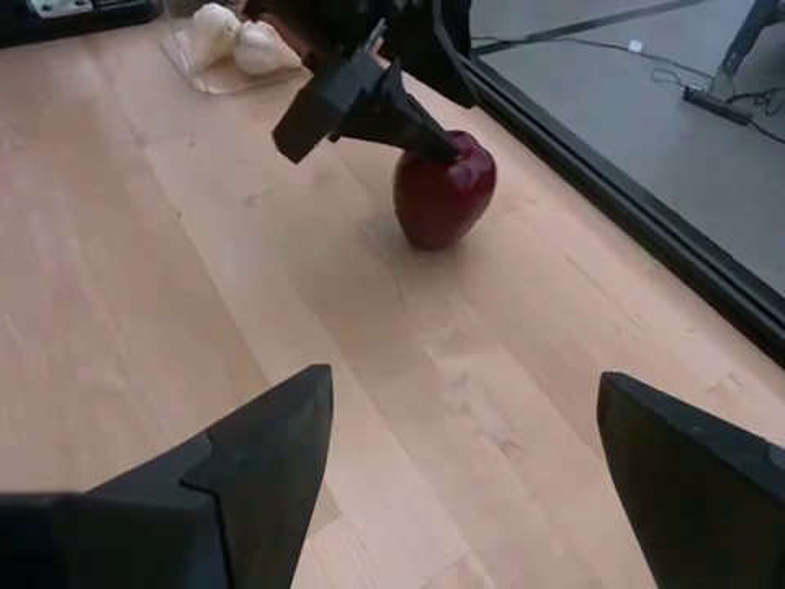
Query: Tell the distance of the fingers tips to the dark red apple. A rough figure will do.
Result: The dark red apple is located 10 in from the end effector's fingertips.
